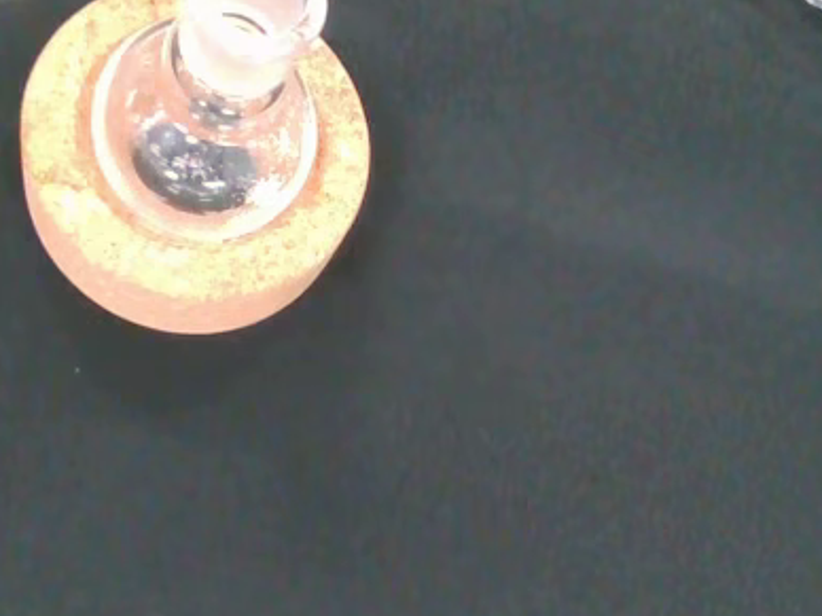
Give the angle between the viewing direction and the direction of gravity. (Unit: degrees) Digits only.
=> 22
